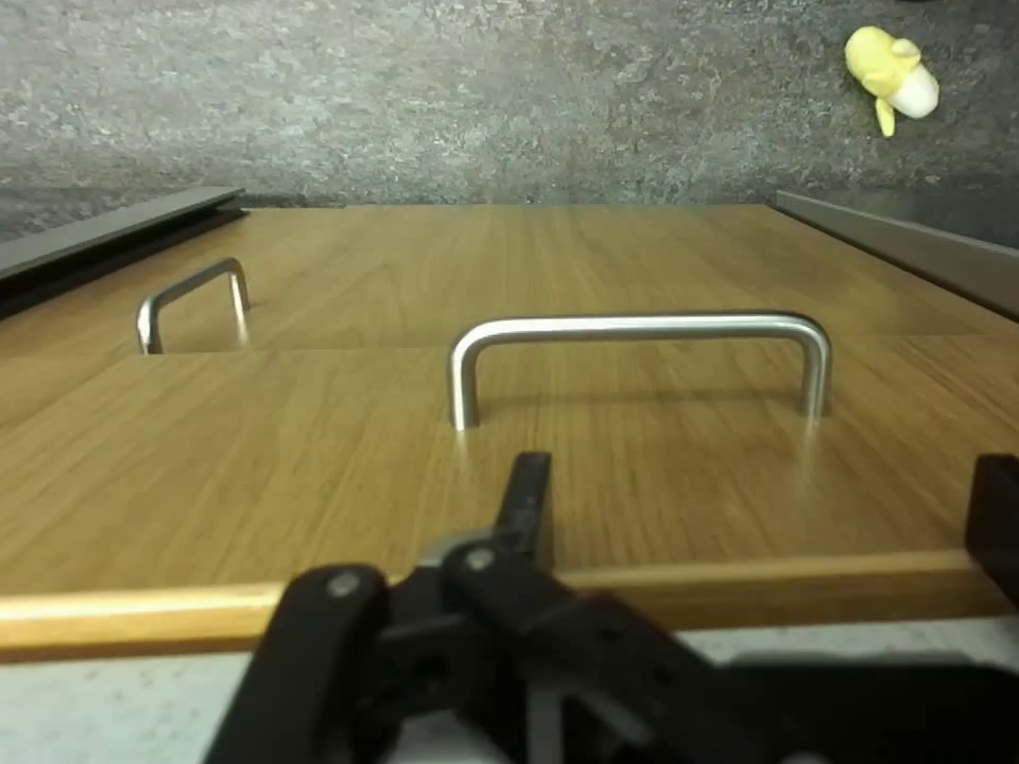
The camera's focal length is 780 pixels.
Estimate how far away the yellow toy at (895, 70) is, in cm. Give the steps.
Actual size ≈ 7.0 cm
Opposite edges: (863, 88), (921, 57)
Size in the image = √((921 − 863)² + (88 − 57)²) = 66 px
Distance = focal length × actual size / size in the image = 780 × 7.0 / 66 = 82.7 cm
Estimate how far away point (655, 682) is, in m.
0.084
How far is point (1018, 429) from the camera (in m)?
0.217
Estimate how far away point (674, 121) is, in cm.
89.6
